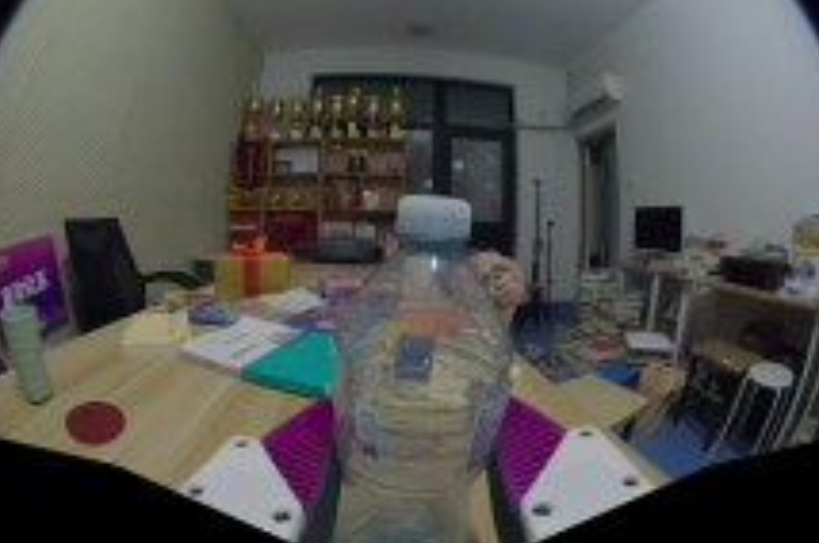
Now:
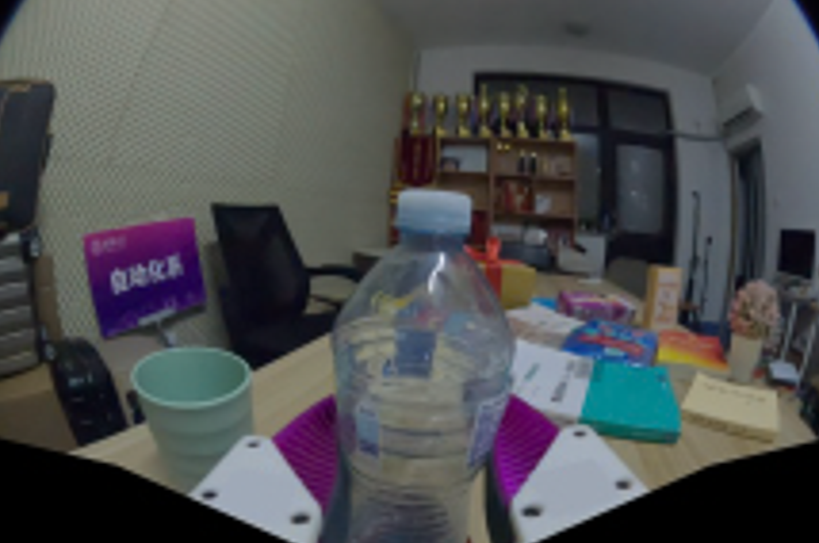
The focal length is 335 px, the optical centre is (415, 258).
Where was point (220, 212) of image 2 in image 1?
[70, 227]
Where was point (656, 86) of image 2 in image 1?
[501, 81]
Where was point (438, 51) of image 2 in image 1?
[282, 55]
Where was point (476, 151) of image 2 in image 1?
[308, 152]
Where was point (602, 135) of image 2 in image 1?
[437, 131]
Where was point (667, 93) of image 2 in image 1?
[512, 88]
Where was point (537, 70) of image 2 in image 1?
[376, 71]
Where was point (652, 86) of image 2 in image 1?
[497, 81]
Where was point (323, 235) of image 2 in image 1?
[161, 243]
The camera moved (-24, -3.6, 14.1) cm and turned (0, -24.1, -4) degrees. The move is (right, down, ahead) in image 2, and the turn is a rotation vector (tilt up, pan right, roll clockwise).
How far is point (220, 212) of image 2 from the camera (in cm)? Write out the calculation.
In image 1: (70, 227)
Lens distortion: too large to triangulate
Depth by eye ≈ 125.1 cm
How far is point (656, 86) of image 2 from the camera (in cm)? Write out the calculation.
In image 1: (501, 81)
Lens distortion: too large to triangulate
Depth by eye ≈ 267.5 cm
